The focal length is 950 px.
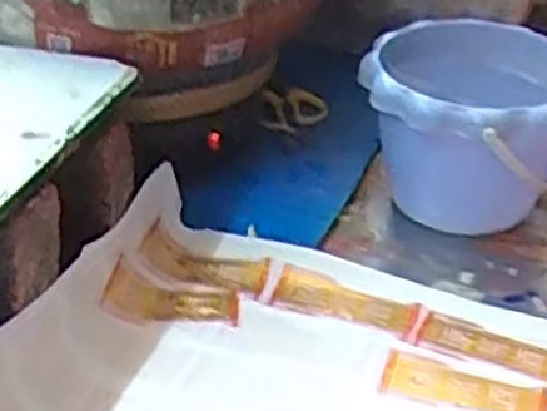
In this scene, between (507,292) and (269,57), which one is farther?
(269,57)

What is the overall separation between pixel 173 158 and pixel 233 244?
7.4cm

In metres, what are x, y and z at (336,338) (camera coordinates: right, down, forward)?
(0.038, 0.081, 0.580)

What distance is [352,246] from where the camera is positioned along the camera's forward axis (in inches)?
26.43

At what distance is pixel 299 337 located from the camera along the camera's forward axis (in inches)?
22.73

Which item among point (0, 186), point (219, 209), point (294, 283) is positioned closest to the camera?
point (0, 186)

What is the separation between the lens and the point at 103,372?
538mm

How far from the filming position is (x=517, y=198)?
2.116 feet

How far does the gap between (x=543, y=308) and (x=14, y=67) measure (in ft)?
1.206

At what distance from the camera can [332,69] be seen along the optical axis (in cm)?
85.7

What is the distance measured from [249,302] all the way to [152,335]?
69 millimetres

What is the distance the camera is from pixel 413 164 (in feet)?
2.134

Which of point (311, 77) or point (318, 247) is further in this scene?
point (311, 77)

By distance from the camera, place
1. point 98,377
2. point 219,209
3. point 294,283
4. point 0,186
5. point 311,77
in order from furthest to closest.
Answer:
point 311,77 > point 219,209 > point 294,283 > point 98,377 > point 0,186

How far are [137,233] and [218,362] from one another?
10.9 centimetres

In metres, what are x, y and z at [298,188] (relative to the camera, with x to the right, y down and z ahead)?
(0.019, -0.013, 0.727)

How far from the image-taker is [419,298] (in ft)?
2.022

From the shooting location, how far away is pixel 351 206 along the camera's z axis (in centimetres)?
71.4

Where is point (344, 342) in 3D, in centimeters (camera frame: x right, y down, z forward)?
(4.3, 8.3, 57.6)

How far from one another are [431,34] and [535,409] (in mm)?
316

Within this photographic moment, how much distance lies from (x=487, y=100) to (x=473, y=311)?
0.210 meters

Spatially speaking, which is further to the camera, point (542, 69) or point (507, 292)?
point (542, 69)

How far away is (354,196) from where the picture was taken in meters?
0.725
